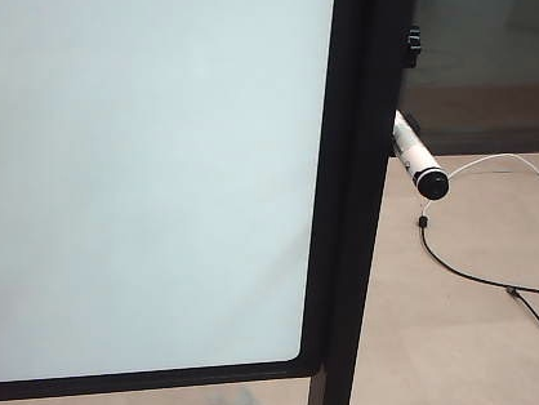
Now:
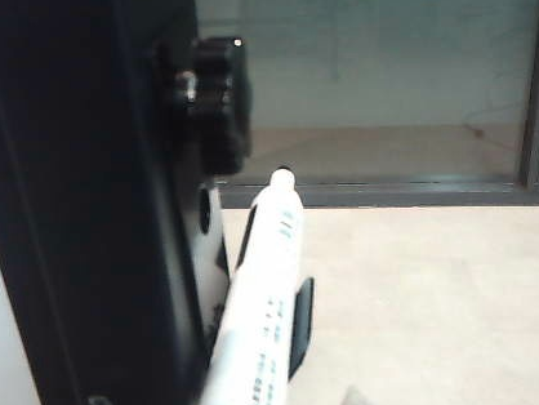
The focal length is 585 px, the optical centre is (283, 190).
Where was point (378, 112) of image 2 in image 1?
hidden
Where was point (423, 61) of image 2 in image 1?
hidden
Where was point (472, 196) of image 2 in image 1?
hidden
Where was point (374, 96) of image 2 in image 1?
hidden
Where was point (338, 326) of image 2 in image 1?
hidden
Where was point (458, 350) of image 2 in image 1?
hidden
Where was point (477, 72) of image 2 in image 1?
hidden
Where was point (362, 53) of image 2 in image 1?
hidden
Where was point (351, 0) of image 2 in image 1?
out of view
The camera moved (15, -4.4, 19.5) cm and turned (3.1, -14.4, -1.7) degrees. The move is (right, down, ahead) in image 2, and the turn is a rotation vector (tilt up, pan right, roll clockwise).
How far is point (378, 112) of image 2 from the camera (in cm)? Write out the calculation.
In image 1: hidden, so can't triangulate
Estimated depth ≈ 164.3 cm
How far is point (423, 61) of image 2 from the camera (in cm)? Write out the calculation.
In image 1: hidden, so can't triangulate
Estimated depth ≈ 159.1 cm
